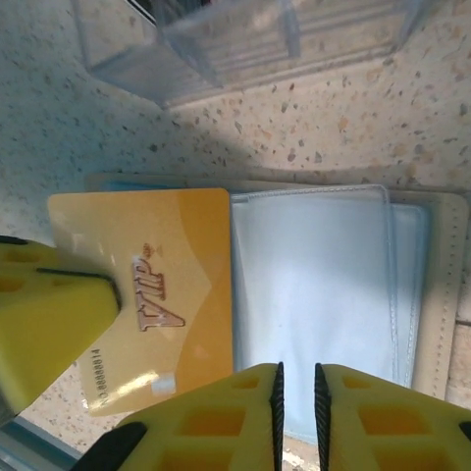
### Suppose the card holder at pixel [311, 294] gets bumped leftward in the photo. Does that move it toward the centre? Return JSON.
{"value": "yes"}

### Moving the card holder at pixel [311, 294] the greatest distance sideways to touch a side border, which border, left or right, would it touch? Return JSON.
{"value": "left"}

